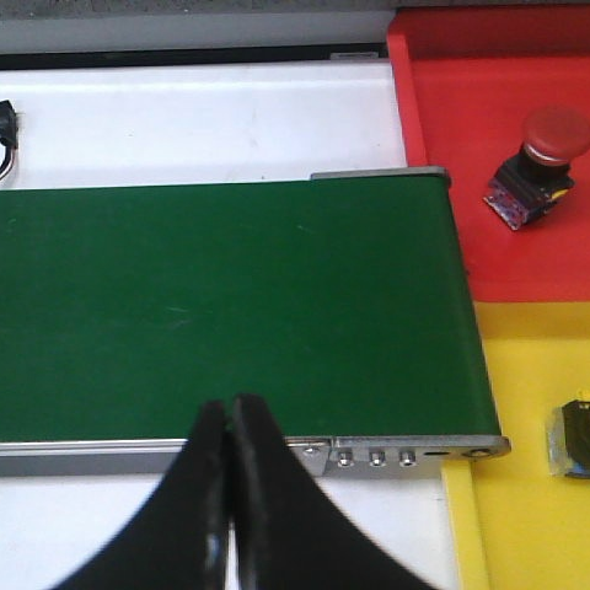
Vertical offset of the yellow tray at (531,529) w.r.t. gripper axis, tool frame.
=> I'd say 16.0 centimetres down.
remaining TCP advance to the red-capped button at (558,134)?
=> Close to 25.6 centimetres.
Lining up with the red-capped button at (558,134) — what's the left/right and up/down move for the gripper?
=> Just 18.2 centimetres right and 2.7 centimetres up.
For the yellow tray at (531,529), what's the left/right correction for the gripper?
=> It comes to 15.2 centimetres right.
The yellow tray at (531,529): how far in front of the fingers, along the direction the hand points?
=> About 15.3 centimetres along the axis.
